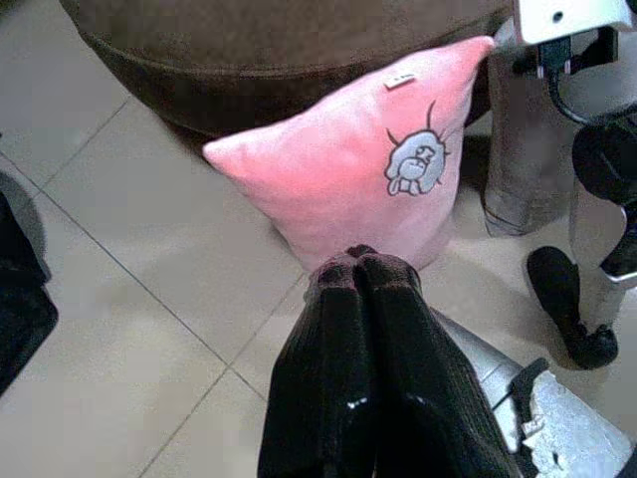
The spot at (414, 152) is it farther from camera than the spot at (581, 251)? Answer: No
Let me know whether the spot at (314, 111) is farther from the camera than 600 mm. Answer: No
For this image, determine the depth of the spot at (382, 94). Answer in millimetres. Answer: About 353 mm
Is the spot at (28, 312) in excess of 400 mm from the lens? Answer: Yes
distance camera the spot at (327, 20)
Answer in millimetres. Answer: About 377 mm
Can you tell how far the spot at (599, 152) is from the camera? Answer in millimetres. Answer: About 389 mm
